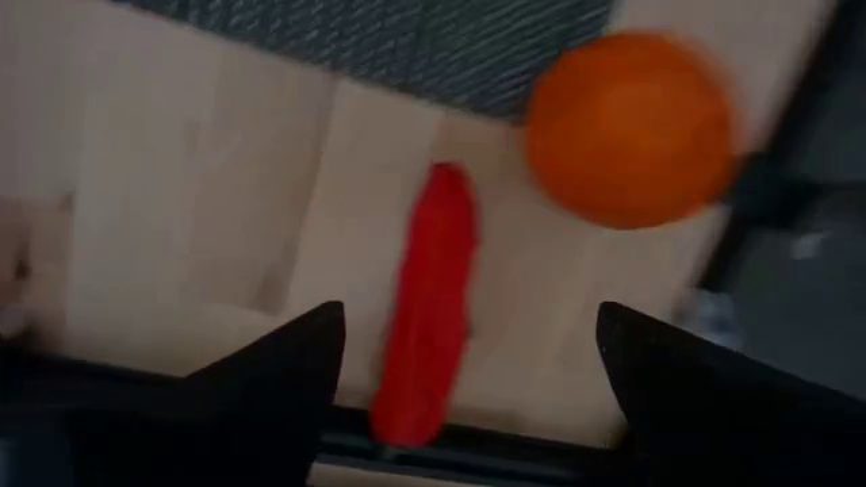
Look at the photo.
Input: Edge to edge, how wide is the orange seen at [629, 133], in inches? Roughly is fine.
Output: 3 inches
